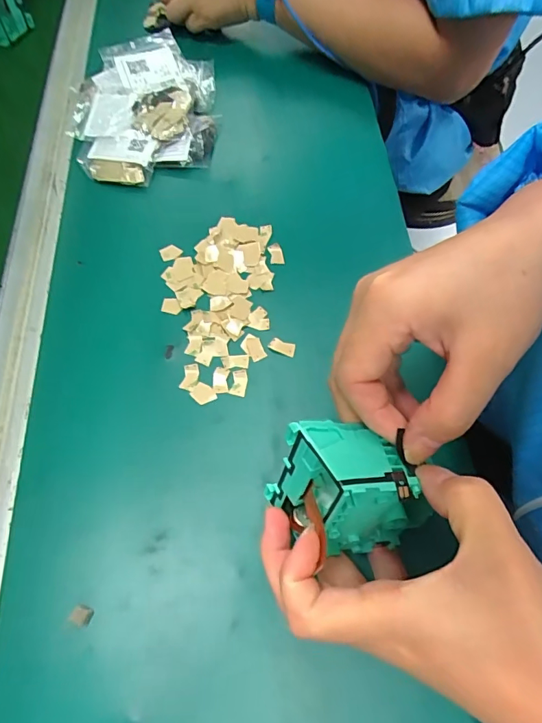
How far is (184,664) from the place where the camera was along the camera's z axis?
0.256 meters

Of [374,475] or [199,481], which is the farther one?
[199,481]

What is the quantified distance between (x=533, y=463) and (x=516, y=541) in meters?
0.065

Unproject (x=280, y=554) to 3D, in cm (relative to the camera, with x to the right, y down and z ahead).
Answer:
(0.5, 10.0, 23.9)

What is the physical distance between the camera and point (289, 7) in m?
0.449

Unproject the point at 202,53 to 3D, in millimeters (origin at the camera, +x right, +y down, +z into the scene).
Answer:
(-73, -329, 494)

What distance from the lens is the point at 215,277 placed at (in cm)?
37.8

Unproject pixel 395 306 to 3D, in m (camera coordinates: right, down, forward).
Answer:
(0.053, -0.023, 0.197)

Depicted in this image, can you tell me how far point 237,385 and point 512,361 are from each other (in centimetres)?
18.9

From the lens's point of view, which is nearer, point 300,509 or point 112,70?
point 300,509

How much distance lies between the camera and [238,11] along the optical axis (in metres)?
0.504

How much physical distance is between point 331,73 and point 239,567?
1.610 feet

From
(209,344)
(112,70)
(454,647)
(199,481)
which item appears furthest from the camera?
(112,70)

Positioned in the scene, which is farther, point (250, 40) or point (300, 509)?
point (250, 40)

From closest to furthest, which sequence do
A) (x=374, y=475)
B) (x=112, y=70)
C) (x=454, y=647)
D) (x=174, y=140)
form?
(x=454, y=647) → (x=374, y=475) → (x=174, y=140) → (x=112, y=70)

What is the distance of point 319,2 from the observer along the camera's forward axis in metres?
0.447

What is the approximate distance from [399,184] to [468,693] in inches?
23.67

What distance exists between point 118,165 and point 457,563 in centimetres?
41.3

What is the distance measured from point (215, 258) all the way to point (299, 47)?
29.5 centimetres

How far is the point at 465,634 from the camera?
17.8 cm

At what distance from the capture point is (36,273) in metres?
0.372

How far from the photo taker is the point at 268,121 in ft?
1.640

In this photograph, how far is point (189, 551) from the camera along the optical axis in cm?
28.3
